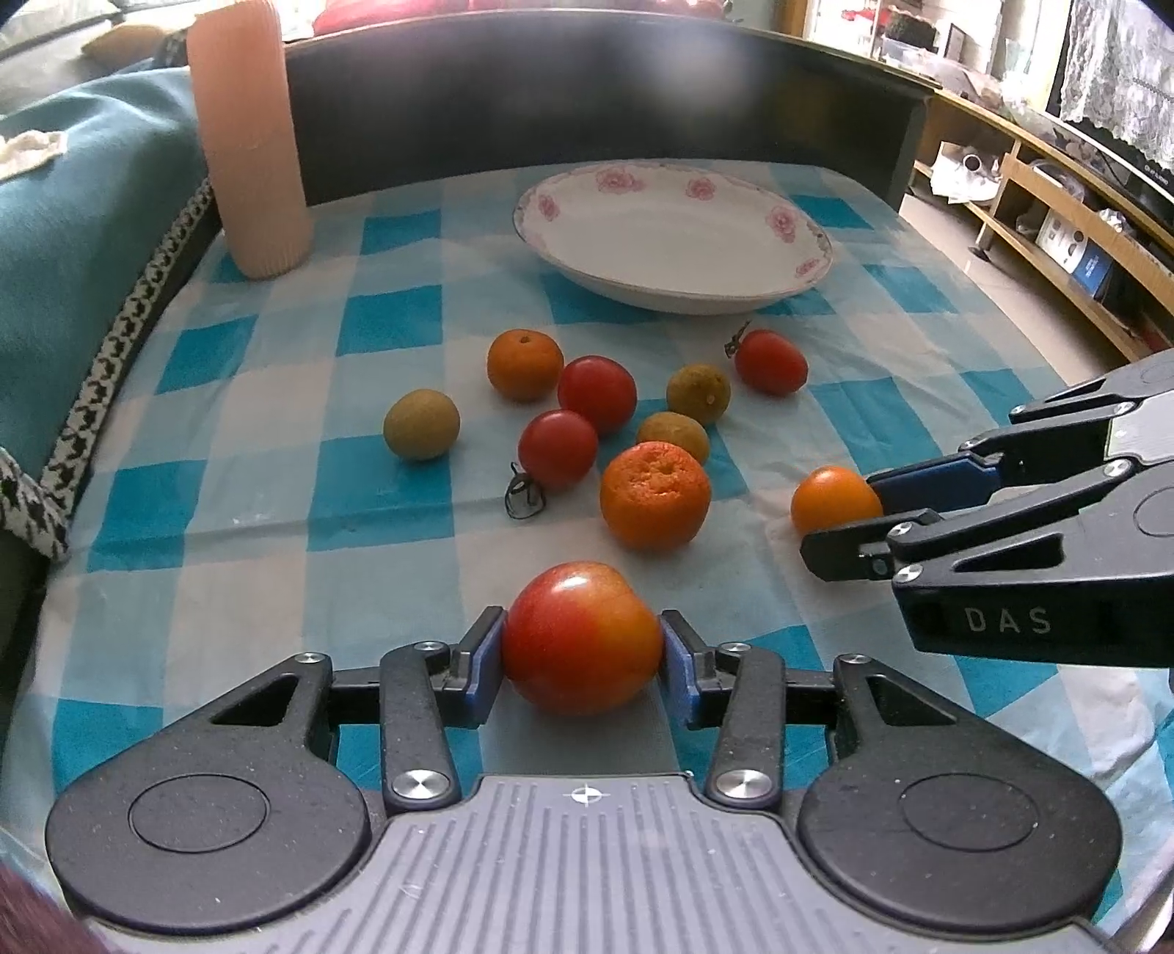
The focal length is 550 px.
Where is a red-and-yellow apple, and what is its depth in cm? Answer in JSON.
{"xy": [579, 638], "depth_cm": 11.9}
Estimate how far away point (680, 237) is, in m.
0.302
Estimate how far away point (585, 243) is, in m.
0.291
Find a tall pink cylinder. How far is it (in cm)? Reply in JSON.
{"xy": [250, 139], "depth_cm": 21.2}
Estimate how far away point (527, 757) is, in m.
0.139
